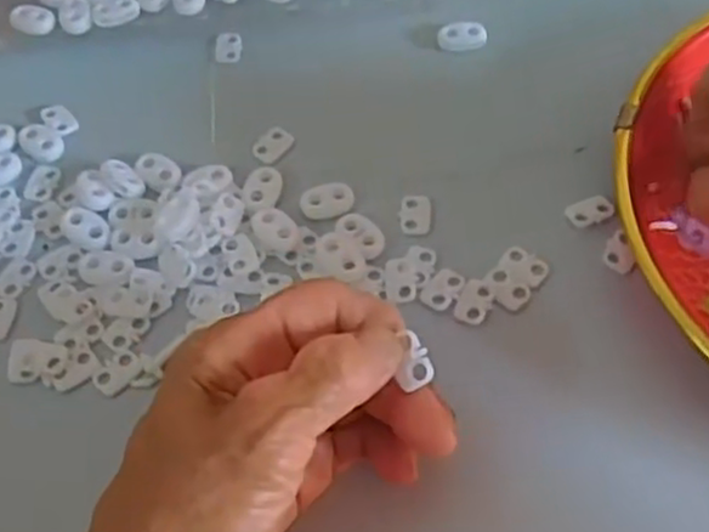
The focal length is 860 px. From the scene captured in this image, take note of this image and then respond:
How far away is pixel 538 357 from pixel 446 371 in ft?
0.112

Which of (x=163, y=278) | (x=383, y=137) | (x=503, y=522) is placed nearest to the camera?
(x=503, y=522)

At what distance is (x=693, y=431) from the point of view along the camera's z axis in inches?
11.79

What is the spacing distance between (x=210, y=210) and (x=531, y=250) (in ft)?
0.418

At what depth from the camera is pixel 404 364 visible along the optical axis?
26.5 cm

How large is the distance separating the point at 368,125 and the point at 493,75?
0.063 metres

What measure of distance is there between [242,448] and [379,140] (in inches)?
7.22

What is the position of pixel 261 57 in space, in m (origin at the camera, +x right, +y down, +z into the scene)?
(-0.043, -0.097, 0.397)

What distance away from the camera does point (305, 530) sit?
0.925 ft

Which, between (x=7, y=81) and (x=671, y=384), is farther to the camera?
(x=7, y=81)

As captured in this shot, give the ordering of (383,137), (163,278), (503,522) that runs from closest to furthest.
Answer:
(503,522) → (163,278) → (383,137)

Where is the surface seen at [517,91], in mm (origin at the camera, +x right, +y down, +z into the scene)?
(72, -77, 386)

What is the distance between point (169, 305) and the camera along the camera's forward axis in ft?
1.078

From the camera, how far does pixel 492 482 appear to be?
0.986 feet

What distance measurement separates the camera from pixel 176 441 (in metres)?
0.236

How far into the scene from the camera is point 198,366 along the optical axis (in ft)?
0.820

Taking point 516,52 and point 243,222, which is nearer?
point 243,222

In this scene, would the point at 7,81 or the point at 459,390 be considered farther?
the point at 7,81

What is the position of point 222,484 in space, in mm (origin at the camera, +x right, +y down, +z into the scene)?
(-35, 58, 226)

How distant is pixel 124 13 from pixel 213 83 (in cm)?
5.4

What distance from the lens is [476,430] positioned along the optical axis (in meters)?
0.307

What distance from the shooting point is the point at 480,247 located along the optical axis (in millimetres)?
341

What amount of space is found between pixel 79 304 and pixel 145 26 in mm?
144
